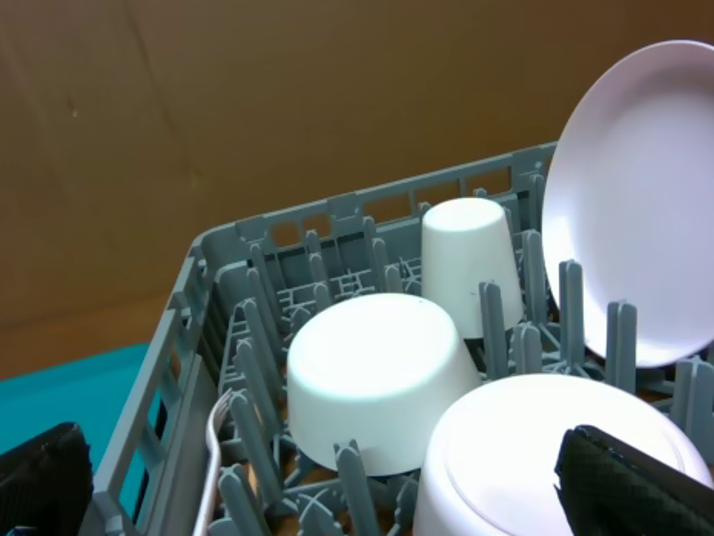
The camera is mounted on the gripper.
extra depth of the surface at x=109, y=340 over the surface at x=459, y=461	358 millimeters
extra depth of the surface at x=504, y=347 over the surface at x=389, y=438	94 millimeters
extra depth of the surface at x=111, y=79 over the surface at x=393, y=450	280 millimeters
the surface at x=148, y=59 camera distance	518 millimeters
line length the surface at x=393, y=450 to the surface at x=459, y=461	59 millimeters
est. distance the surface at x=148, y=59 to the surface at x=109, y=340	313 millimeters
